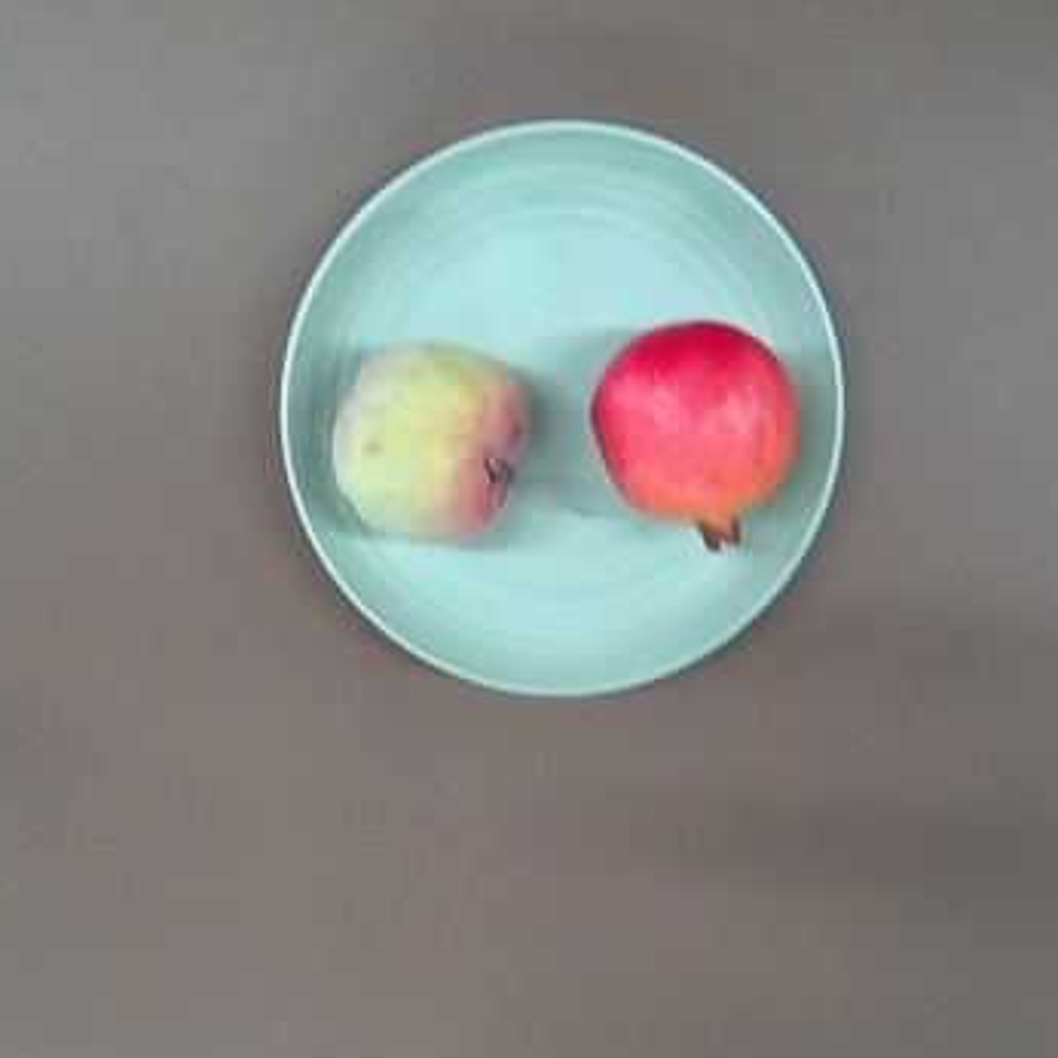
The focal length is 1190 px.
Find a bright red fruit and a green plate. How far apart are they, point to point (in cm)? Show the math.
Bright red fruit: at (695, 417), depth ~ 43.3 cm
Green plate: at (539, 243), depth ~ 47.5 cm
Offset in the image plane ~ 9.8 cm
Depth offset = 47.5 - 43.3 = 4.2 cm
Straight-line distance = sqrt(offset in the image plane**2 + depth offset**2) = sqrt(9.8**2 + 4.2**2) = 10.7 cm
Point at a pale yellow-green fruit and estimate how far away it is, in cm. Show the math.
Pixel: (429, 420)
Edge pixels: (428, 344), (428, 536)
Span in pixels = 536 - 344 = 192 px
Physical span ~ 7.3 cm
Depth = focal length * physical span / span in pixels = 1190 * 7.3 / 192 = 45.2 cm
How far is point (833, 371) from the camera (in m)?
0.473
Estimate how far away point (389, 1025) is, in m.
0.585
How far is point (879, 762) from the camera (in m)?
0.544
